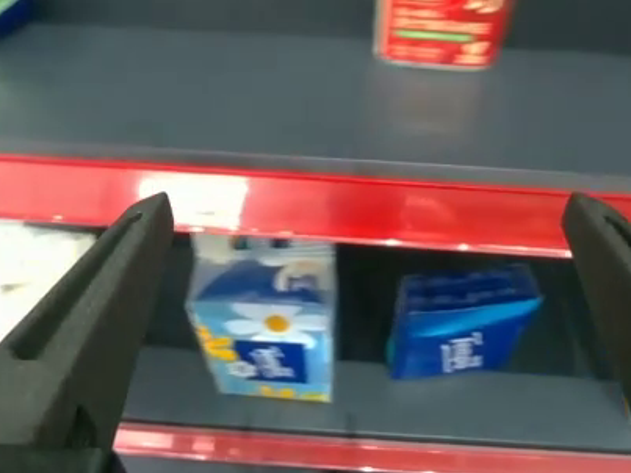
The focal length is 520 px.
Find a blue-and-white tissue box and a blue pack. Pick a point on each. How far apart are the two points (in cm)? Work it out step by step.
Blue-and-white tissue box: pixel (270, 323), depth: about 51.3 cm
Blue pack: pixel (462, 323), depth: about 56.7 cm
Gap across the image: about 20.6 cm
Depth gap = 56.7 - 51.3 = 5.4 cm
Straight-line distance = sqrt(gap across the image^2 + depth gap^2) = sqrt(20.6^2 + 5.4^2) = 21.3 cm
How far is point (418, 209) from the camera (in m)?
0.29
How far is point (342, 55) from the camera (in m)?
0.37
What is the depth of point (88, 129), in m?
0.31
